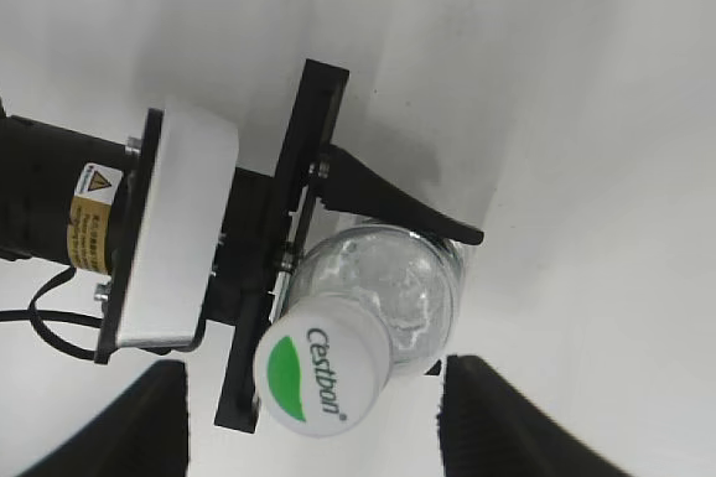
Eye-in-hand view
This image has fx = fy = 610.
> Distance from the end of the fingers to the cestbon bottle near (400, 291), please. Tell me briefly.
Estimated at 8.5 cm.
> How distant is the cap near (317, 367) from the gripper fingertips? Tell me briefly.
Around 2.2 cm, I'd say.
